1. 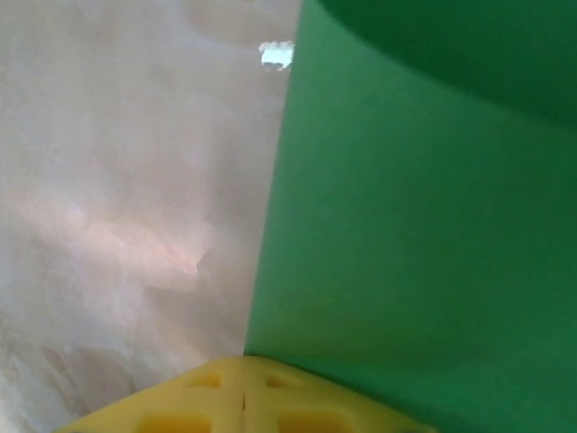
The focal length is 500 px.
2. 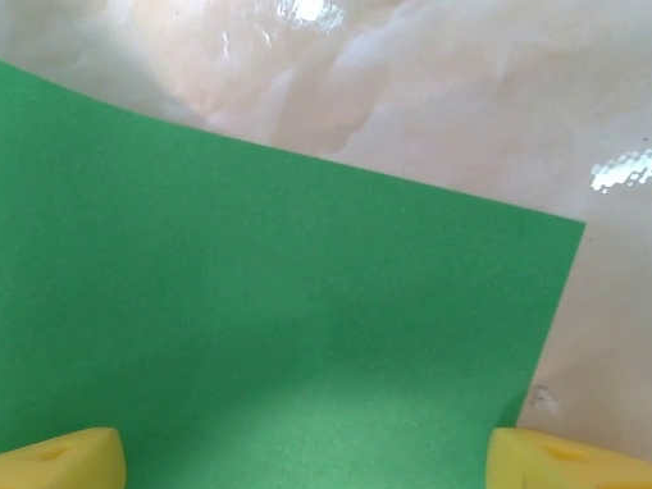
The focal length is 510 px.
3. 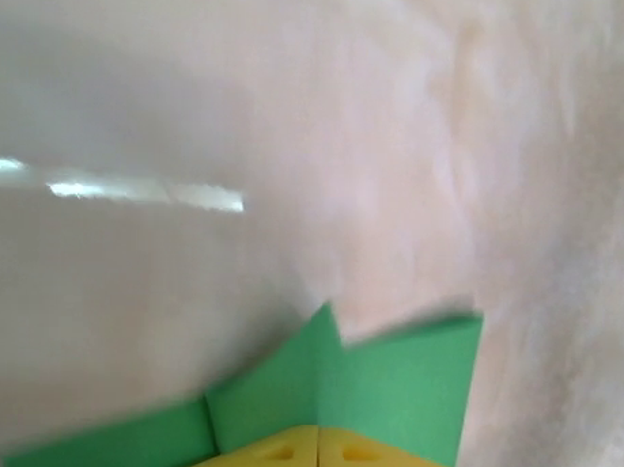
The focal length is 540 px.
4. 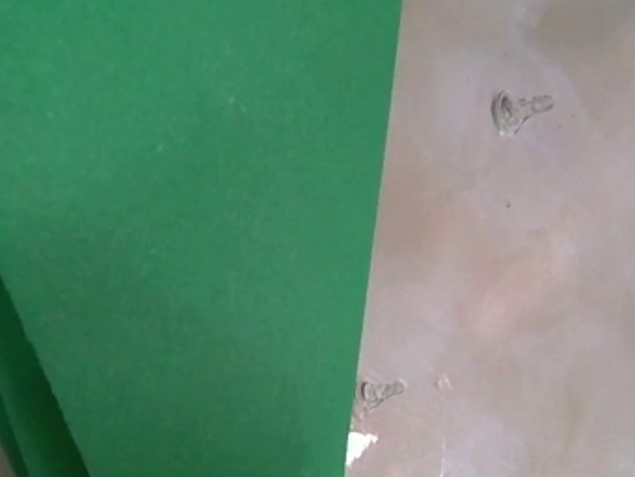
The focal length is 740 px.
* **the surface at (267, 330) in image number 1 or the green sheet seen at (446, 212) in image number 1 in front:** the green sheet seen at (446, 212) in image number 1
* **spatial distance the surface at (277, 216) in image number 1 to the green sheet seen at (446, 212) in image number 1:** 2.5 centimeters
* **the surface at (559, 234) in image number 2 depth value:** 8.7 centimeters
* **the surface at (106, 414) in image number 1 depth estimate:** 6.8 centimeters
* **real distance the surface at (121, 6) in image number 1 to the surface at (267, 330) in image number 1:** 5.9 centimeters
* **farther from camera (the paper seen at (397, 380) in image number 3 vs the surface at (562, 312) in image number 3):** the surface at (562, 312) in image number 3
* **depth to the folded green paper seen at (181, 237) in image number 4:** 8.0 centimeters
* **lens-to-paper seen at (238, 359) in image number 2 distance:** 9.7 centimeters
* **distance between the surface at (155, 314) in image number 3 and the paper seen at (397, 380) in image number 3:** 5.6 centimeters
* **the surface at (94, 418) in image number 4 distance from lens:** 7.5 centimeters
